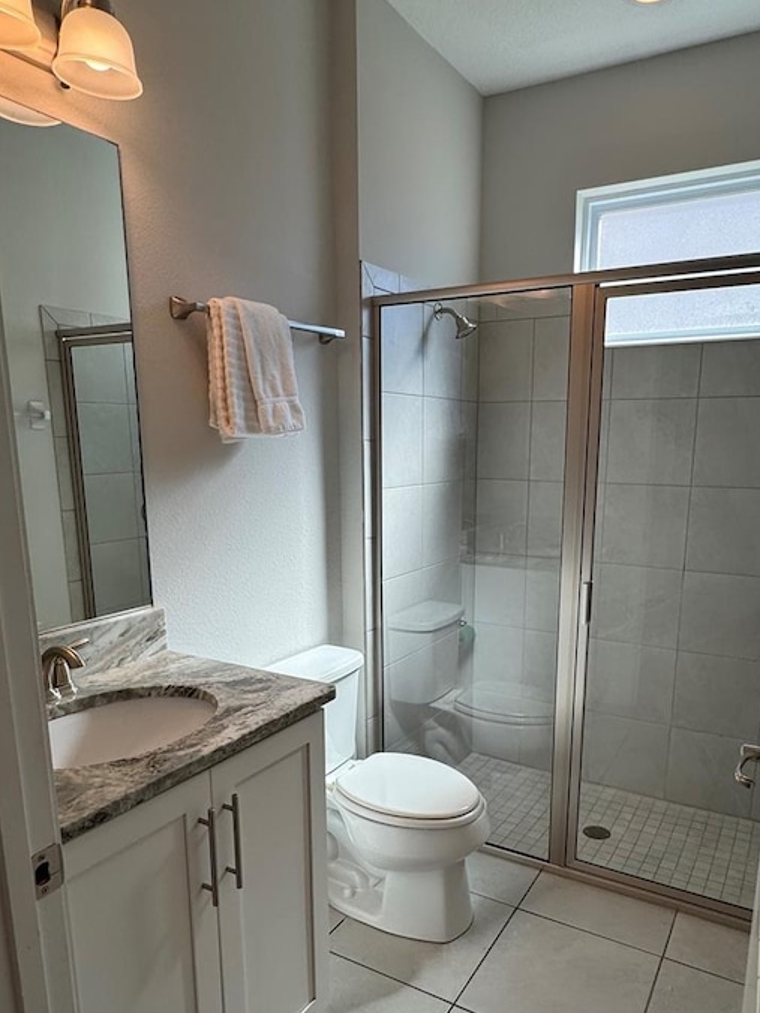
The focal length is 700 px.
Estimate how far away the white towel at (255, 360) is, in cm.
183.9
